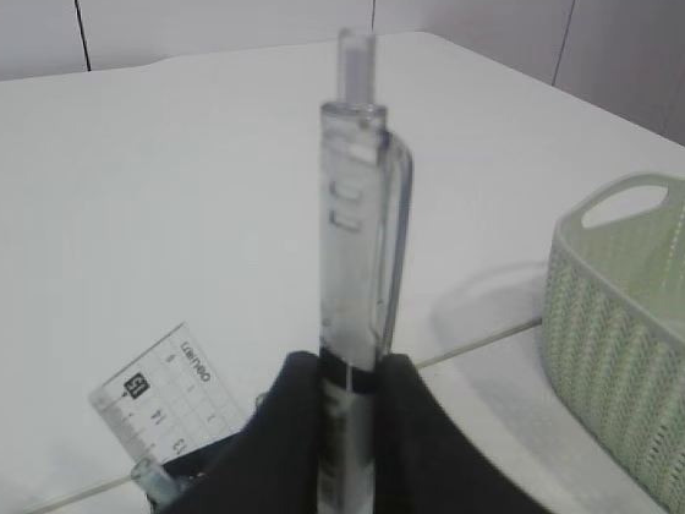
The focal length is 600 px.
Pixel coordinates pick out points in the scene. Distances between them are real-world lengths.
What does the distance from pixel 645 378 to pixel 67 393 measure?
10.73 inches

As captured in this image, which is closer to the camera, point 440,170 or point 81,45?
point 440,170

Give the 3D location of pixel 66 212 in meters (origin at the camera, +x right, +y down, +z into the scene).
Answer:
(-0.207, -0.034, 0.451)

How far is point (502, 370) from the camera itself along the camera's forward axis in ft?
1.117

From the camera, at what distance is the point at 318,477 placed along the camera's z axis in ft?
0.370

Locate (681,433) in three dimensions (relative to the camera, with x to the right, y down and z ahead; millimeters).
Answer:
(134, 70, 244)

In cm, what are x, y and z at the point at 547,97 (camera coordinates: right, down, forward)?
(23.8, -18.6, 70.1)

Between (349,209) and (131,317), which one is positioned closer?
(349,209)

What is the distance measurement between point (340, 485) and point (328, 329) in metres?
0.032

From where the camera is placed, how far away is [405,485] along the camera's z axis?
80mm

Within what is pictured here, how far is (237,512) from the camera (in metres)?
0.070

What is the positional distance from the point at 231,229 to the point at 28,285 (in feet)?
0.450

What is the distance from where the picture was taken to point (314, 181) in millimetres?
510

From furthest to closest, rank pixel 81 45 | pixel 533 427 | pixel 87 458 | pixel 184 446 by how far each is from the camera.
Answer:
1. pixel 81 45
2. pixel 533 427
3. pixel 87 458
4. pixel 184 446

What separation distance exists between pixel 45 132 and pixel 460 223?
391 millimetres

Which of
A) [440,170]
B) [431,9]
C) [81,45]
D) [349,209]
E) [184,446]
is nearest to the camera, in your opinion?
[349,209]

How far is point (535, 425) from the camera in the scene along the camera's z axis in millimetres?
310

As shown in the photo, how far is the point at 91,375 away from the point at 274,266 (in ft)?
0.443

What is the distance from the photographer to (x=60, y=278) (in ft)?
1.273

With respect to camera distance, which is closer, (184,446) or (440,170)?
(184,446)

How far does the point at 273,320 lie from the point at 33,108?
410mm

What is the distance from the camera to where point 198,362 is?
16.1 cm

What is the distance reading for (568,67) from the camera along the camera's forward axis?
109.2 cm
